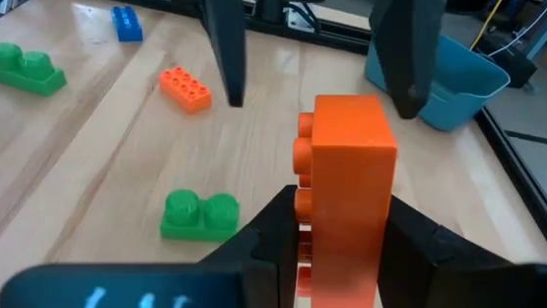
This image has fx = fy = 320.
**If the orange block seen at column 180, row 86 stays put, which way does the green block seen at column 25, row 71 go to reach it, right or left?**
right

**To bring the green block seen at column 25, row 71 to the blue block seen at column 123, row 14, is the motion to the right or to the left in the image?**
right

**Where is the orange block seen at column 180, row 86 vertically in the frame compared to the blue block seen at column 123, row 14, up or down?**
down

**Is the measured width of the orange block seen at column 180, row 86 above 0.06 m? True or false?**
False

